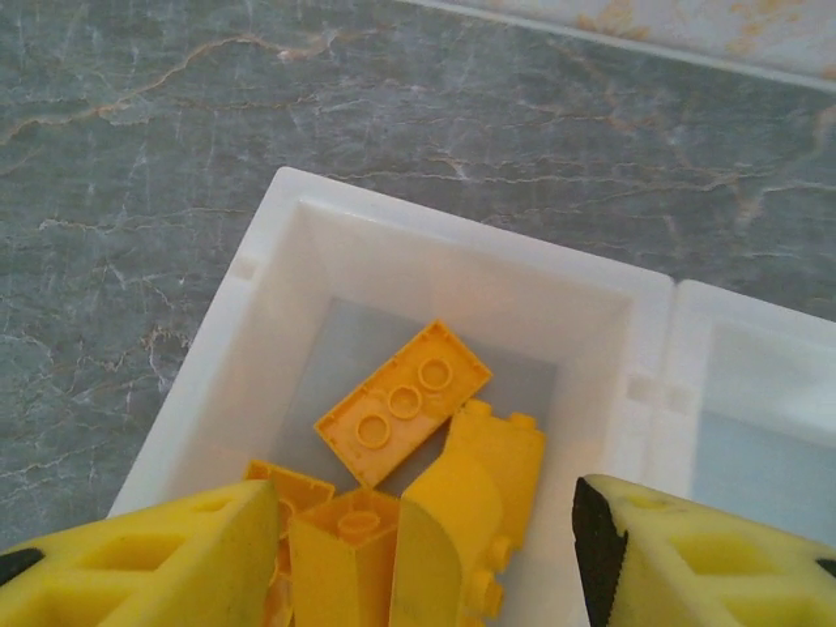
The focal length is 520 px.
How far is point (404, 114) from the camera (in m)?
0.259
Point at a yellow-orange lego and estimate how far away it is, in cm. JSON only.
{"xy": [453, 545], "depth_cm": 12.9}
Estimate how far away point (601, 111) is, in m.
0.260
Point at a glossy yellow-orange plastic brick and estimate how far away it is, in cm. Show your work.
Position in the image: (416, 391)
Edge pixels: (341, 459), (464, 345)
Span in pixels = √((464 − 341)² + (459 − 345)²) = 168 px
Actual span ≈ 6.3 cm
Distance from the camera = focal length × actual span ÷ span in pixels = 520 × 6.3 ÷ 168 = 19.5 cm
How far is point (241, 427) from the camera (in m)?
0.166
